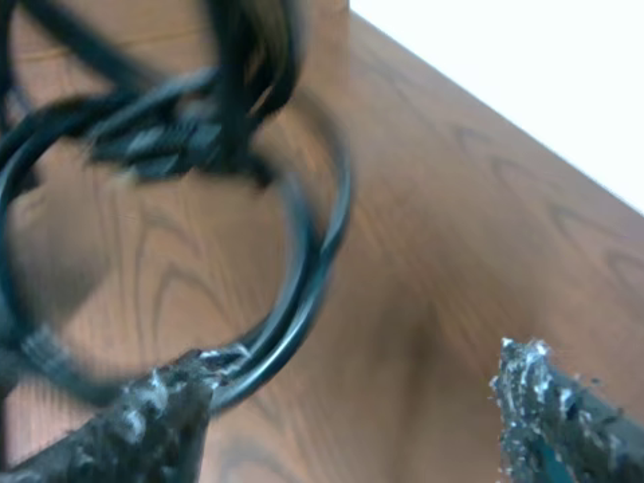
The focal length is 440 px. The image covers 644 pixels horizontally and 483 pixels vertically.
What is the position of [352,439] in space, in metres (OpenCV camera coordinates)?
(0.026, 0.167, 0.367)

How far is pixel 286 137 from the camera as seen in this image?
2.160ft

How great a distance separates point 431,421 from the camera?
37.6 centimetres

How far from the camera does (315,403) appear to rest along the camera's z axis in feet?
1.28

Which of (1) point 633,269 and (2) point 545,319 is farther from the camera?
(1) point 633,269

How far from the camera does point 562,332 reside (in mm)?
434

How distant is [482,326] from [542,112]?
0.39 m

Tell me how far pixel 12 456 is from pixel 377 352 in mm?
318

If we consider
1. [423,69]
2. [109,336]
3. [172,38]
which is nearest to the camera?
[109,336]

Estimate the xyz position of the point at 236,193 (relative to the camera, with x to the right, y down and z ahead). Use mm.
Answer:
(-110, -62, 574)

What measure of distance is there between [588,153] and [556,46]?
0.16 m

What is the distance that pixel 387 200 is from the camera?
56.5 cm

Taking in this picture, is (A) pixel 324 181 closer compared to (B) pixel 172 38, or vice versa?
(A) pixel 324 181

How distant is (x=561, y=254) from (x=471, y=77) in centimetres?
38.7

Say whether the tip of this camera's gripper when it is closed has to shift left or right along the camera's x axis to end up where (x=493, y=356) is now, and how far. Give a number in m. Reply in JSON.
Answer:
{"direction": "right", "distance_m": 0.162}

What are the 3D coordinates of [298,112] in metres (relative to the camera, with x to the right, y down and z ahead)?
(-0.037, -0.209, 0.704)

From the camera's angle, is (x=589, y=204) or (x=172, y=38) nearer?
(x=589, y=204)

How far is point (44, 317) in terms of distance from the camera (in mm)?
455

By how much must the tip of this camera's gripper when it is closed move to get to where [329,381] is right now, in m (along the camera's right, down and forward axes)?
(0.002, 0.095, 0.307)

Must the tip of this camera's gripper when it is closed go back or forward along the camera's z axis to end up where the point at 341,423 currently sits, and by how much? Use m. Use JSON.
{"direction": "forward", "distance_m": 0.282}

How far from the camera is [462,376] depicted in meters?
0.40

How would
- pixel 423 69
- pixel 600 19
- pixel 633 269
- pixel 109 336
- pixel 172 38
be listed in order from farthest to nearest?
pixel 172 38, pixel 423 69, pixel 600 19, pixel 633 269, pixel 109 336

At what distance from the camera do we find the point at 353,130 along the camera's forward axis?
2.201 feet

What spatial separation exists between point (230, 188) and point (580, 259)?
44.4cm

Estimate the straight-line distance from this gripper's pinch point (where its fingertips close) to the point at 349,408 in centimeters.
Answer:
31.3

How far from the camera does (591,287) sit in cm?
47.0

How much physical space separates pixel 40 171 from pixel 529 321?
649 mm
